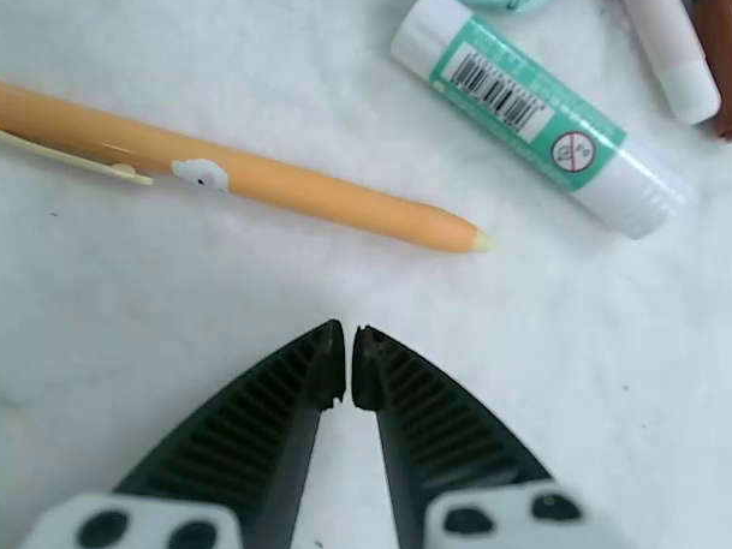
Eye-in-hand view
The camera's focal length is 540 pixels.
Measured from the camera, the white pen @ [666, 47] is 149 mm away.
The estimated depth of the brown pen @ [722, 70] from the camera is 152 mm.
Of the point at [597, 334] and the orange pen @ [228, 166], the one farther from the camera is the point at [597, 334].
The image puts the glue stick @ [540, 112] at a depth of 139 mm.
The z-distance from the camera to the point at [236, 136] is 146 mm.
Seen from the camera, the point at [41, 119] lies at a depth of 127 mm.
